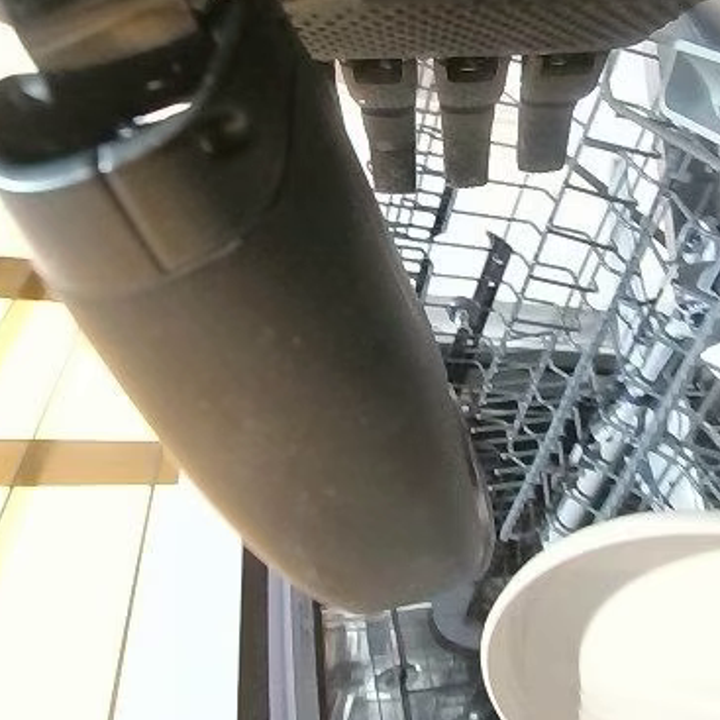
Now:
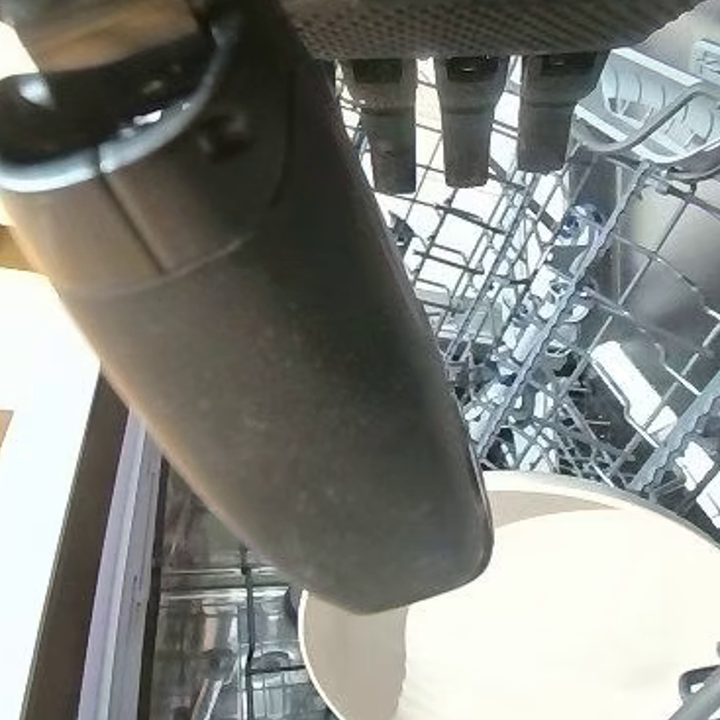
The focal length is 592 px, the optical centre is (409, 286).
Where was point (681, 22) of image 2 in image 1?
out of view
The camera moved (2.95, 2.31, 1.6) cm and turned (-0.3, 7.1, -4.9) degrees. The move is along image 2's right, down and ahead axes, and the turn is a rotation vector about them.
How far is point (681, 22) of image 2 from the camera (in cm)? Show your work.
In image 1: out of view, so can't triangulate
Depth by eye ≈ 40.2 cm
